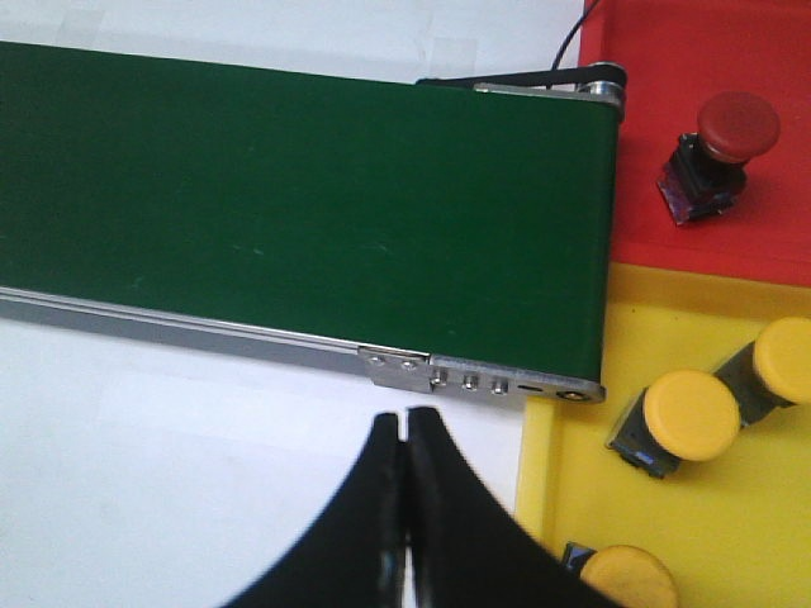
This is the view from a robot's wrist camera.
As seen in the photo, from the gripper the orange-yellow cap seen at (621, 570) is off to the right.
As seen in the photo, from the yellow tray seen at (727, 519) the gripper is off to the left.
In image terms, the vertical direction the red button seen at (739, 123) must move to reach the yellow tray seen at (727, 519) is down.
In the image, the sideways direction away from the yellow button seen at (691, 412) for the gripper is left.
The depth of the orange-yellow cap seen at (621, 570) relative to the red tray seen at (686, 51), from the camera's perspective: closer.
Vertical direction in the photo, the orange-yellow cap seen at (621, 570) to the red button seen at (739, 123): up.
